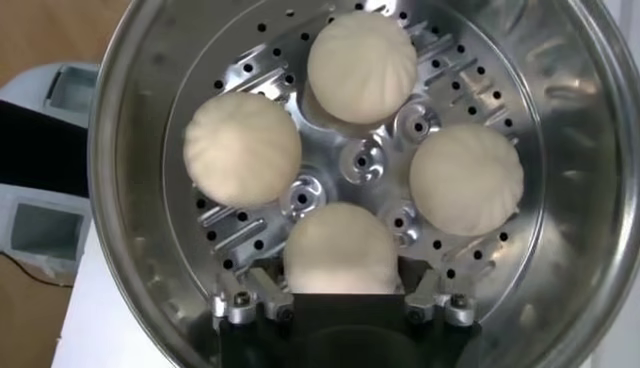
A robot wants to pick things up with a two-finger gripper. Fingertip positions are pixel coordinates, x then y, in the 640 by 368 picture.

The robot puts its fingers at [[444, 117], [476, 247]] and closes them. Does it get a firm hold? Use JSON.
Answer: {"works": true}

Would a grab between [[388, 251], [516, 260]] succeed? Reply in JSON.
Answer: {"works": false, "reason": "misses"}

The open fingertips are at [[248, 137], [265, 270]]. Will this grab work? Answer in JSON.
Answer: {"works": false, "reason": "finger_hits_object"}

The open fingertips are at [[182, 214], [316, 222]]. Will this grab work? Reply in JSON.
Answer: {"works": false, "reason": "slips"}

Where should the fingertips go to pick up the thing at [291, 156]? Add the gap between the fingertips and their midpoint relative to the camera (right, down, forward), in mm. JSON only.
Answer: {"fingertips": [[198, 203], [295, 106]], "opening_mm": 90, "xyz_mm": [-50, -21, 216]}

